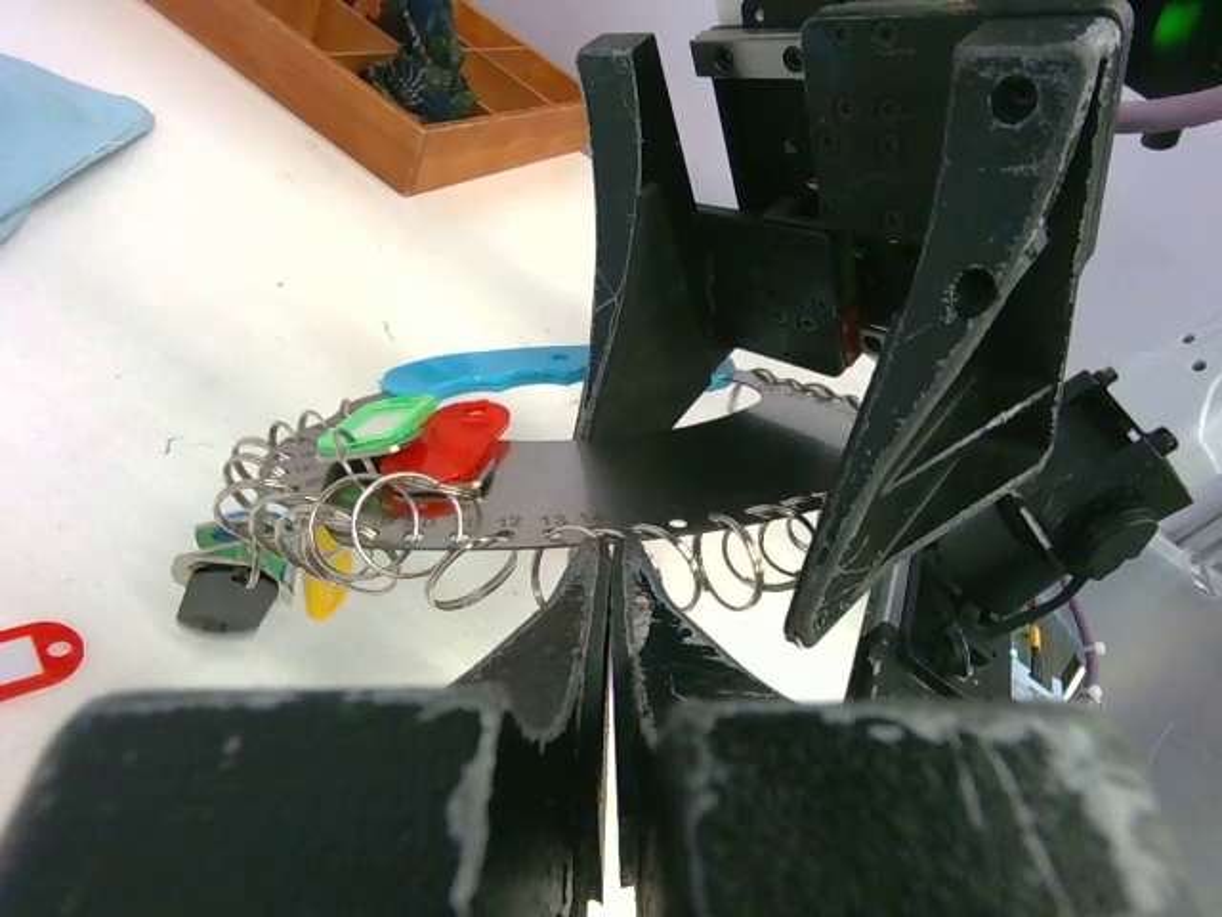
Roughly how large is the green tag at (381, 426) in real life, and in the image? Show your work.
True size: about 2.5 cm
Edges: (319, 443), (428, 415)
Apparent size = sqrt((428 - 319)^2 + (443 - 415)^2) = 113 px
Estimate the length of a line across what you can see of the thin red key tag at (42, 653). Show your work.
True size: about 2.1 cm
Edges: (42, 621), (42, 688)
Apparent size = 688 - 621 = 67 px
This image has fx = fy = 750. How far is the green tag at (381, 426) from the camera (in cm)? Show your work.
Depth = focal length * true size / apparent size = 750 * 2.5 / 113 = 16.6 cm
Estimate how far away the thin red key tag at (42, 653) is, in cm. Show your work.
Depth = focal length * true size / apparent size = 750 * 2.1 / 67 = 23.5 cm
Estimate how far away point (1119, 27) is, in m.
0.121
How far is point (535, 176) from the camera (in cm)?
61.5
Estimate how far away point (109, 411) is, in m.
0.294
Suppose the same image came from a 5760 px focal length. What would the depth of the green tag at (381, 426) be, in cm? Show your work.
Depth = focal length * true size / apparent size = 5760 * 2.5 / 113 = 127.4 cm
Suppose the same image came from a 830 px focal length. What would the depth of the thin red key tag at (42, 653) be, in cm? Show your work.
Depth = focal length * true size / apparent size = 830 * 2.1 / 67 = 26.0 cm
